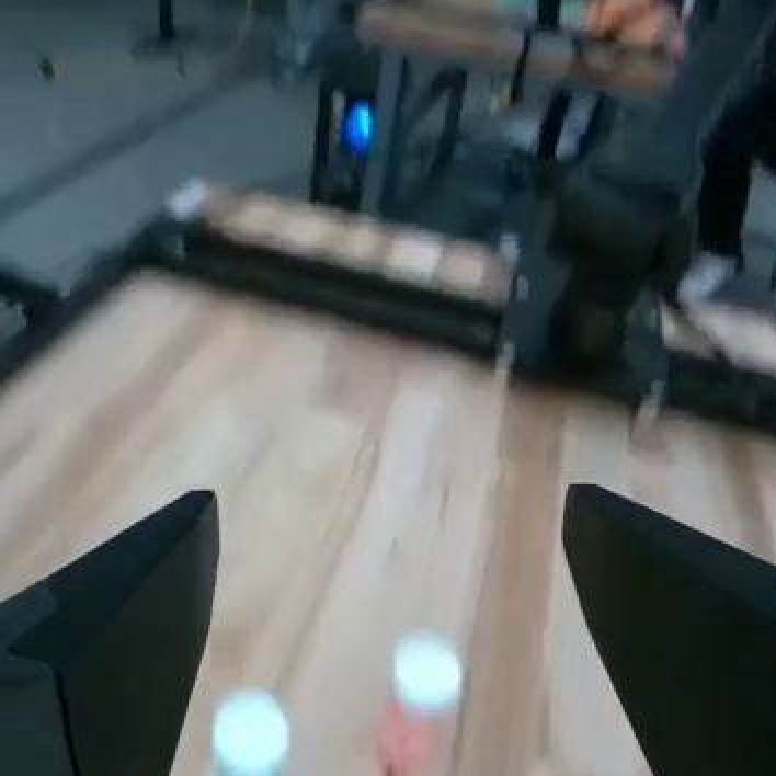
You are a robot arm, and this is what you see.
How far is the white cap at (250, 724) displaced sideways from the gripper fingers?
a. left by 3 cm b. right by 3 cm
a
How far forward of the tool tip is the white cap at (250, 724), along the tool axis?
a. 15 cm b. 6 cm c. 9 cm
c
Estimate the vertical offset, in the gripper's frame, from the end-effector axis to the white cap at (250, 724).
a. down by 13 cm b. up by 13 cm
a
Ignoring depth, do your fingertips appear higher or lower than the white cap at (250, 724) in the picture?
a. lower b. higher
b
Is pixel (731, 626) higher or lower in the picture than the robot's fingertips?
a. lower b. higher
a
